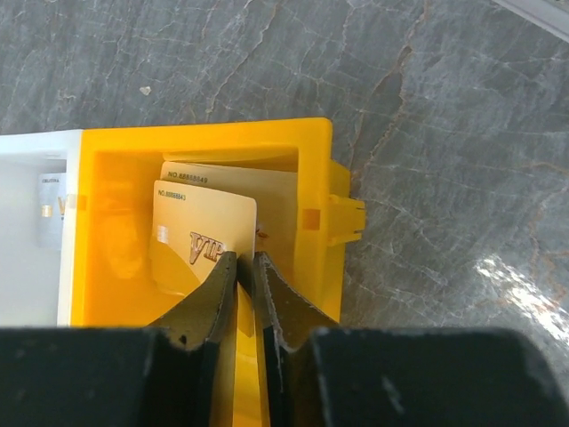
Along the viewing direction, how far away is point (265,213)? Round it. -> 16 cm
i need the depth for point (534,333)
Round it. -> 17 cm
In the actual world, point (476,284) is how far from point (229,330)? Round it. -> 14 cm
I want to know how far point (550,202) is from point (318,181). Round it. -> 11 cm
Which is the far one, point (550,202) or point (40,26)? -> point (40,26)
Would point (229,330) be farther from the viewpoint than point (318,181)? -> no
